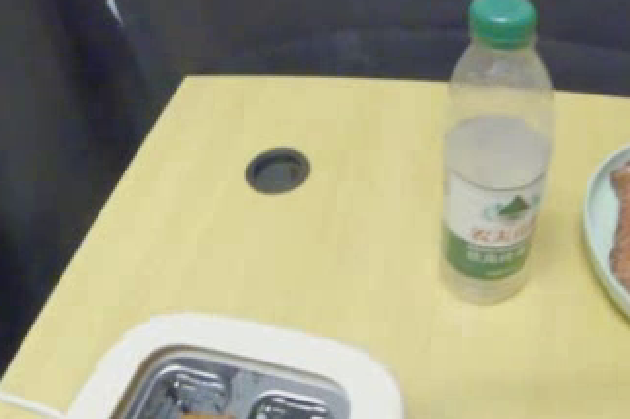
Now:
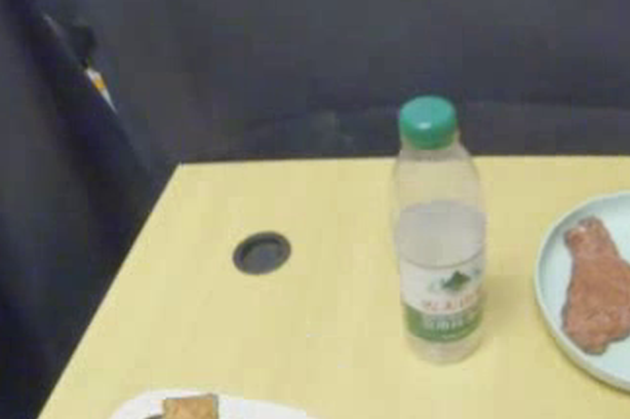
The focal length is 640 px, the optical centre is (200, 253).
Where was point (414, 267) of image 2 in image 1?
[469, 188]
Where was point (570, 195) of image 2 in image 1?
[616, 135]
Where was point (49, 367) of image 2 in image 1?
[34, 290]
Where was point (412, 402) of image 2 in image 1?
[445, 345]
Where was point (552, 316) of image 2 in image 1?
[602, 259]
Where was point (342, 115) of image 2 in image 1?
[364, 36]
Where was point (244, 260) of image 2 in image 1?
[258, 177]
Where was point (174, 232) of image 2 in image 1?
[180, 145]
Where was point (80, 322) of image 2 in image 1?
[69, 249]
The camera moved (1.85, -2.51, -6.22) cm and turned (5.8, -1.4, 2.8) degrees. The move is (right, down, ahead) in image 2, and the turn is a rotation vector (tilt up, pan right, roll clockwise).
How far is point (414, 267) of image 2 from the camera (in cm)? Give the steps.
Same point in image 1: (469, 188)
Lens distortion: too large to triangulate
Estimated depth ~ 40.5 cm
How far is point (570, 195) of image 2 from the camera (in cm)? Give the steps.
Same point in image 1: (616, 135)
Lens distortion: too large to triangulate
Estimated depth ~ 55.4 cm
